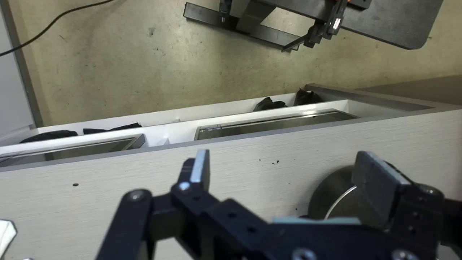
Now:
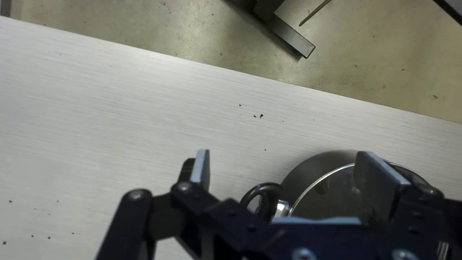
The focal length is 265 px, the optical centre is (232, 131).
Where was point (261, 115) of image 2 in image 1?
[277, 161]
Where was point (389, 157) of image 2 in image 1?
[385, 156]
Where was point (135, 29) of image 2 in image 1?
[141, 79]
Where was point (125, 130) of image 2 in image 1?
hidden
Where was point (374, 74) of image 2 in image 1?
[365, 39]
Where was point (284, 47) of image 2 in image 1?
[273, 46]
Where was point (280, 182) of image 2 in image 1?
[308, 202]
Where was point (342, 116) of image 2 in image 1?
[338, 140]
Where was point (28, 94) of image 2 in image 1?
[114, 203]
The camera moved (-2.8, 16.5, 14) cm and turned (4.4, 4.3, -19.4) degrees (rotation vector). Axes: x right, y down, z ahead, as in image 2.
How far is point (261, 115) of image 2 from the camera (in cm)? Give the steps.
In image 1: (277, 161)
Lens distortion: small
With the camera's turn undone = (277, 161) rotated by (-4.4, -4.3, 19.4) degrees = (242, 191)
Parallax in y = 191 − 115 = 76 px
Pixels from centre = 191 − 131 = 60 px
Depth = (focal length × move down − pixels from centre × move ahead) ÷ parallax = (265 × 16.5 − 60 × 14) ÷ 76 = (4372.5 − 840) ÷ 76 = 3532.5 ÷ 76 = 46.5 cm
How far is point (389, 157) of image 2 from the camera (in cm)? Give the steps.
In image 1: (385, 156)
Lens distortion: small
With the camera's turn undone = (385, 156) rotated by (-4.4, -4.3, 19.4) degrees = (342, 220)
Parallax in y = 220 − 157 = 63 px
Pixels from centre = 220 − 131 = 89 px
Depth = (focal length × move down − pixels from centre × move ahead) ÷ parallax = (265 × 16.5 − 89 × 14) ÷ 63 = (4372.5 − 1246) ÷ 63 = 3126.5 ÷ 63 = 49.6 cm
